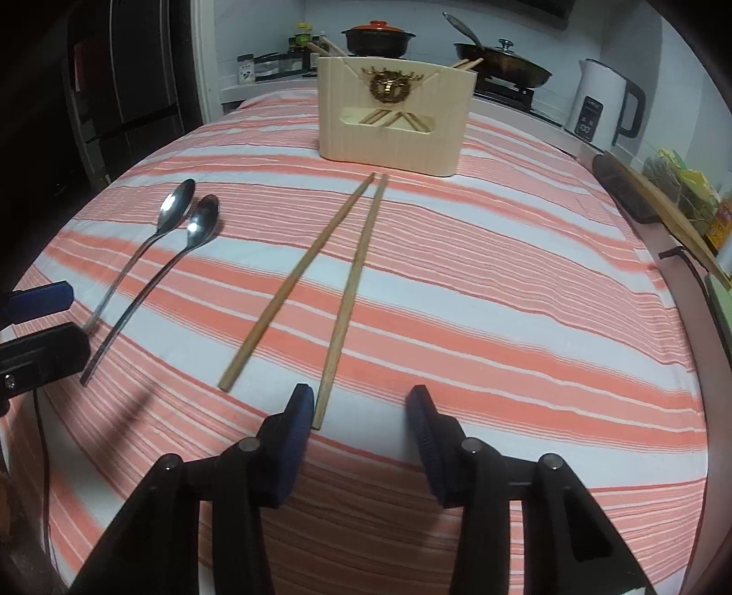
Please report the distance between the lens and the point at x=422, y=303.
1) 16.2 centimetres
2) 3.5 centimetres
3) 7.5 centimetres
1

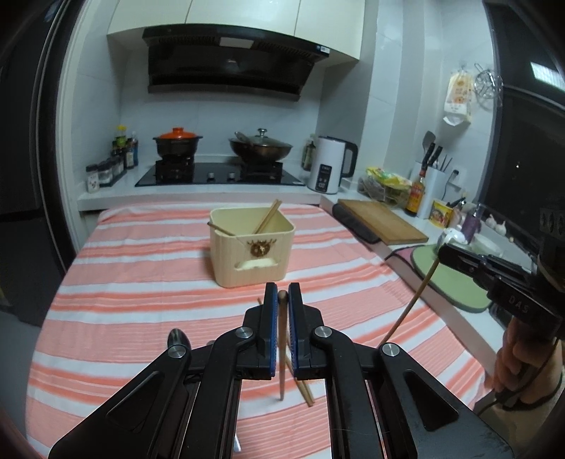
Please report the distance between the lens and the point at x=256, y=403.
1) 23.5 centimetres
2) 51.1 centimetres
1

